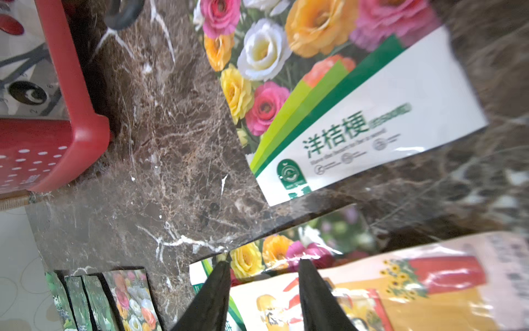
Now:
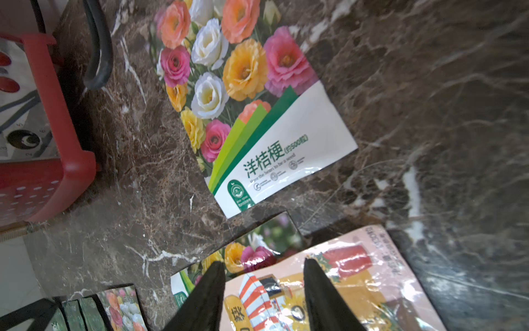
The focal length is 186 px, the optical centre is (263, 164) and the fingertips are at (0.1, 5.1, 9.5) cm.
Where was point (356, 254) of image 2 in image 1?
[462, 267]
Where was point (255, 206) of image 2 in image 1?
[310, 193]
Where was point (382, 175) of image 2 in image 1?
[522, 165]
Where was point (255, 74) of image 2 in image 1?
[336, 19]
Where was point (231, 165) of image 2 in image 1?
[286, 141]
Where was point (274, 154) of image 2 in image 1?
[352, 128]
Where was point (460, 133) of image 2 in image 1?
out of view
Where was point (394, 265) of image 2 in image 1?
[523, 286]
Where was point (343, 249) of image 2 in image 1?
[443, 258]
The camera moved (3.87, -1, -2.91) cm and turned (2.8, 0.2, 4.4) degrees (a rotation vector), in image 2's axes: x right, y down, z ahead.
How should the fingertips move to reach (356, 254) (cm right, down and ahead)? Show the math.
Same point in image 1: (462, 267)
Lens distortion: small
Without the rotation = (462, 267) rotated by (-2.8, -0.2, -4.4) degrees = (474, 263)
Parallax in x = 474 − 356 = 118 px
Pixels from centre = 474 − 263 = 211 px
Depth = (focal length × move right − pixels from centre × move ahead) ÷ parallax = (186 × 3.87 − 211 × (-2.91)) ÷ 118 = (719.82 − (-614.01)) ÷ 118 = 1333.83 ÷ 118 = 11.3 cm
Right of the camera ≈ 5.7 cm
Down from the camera ≈ 5.1 cm
From the fingertips = (right, down, depth) − fingertips = (5.7, 5.1, 11.3) − (0.1, 5.1, 9.5) = (5.6, 0.0, 1.8) cm
Between the fingers? no
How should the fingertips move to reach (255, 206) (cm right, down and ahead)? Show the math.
Same point in image 1: (310, 193)
Lens distortion: small
Without the rotation = (310, 193) rotated by (-2.8, -0.2, -4.4) degrees = (312, 199)
Parallax in x = 312 − 255 = 57 px
Pixels from centre = 312 − 263 = 49 px
Depth = (focal length × move right − pixels from centre × move ahead) ÷ parallax = (186 × 3.87 − 49 × (-2.91)) ÷ 57 = (719.82 − (-142.59)) ÷ 57 = 862.41 ÷ 57 = 15.1 cm
Right of the camera ≈ -0.6 cm
Down from the camera ≈ 3.2 cm
From the fingertips = (right, down, depth) − fingertips = (-0.6, 3.2, 15.1) − (0.1, 5.1, 9.5) = (-0.7, -1.9, 5.6) cm
Between the fingers? no
